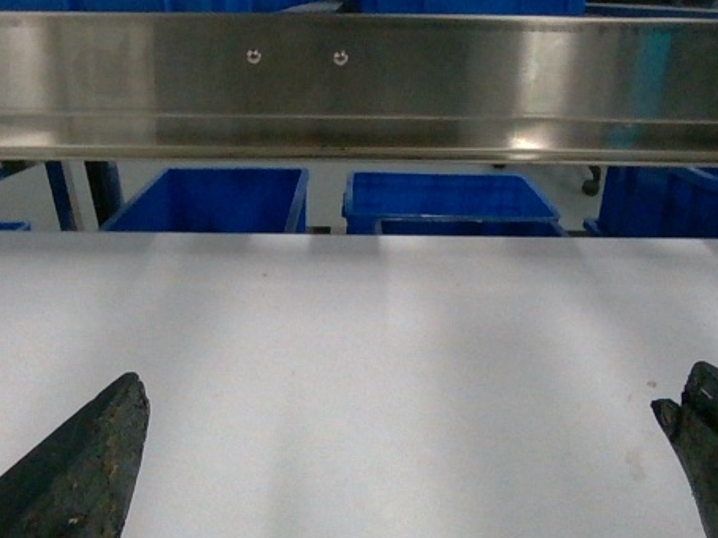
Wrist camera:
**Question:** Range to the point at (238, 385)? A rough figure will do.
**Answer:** about 38 centimeters

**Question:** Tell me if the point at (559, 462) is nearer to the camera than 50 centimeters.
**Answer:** yep

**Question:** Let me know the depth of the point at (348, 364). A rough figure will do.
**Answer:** about 40 centimeters

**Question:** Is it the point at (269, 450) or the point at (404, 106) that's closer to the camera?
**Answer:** the point at (269, 450)

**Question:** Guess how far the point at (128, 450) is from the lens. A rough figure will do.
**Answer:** about 9 centimeters

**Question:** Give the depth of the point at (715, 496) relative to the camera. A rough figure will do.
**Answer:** about 9 centimeters

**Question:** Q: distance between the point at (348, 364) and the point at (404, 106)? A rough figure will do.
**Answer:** about 18 centimeters

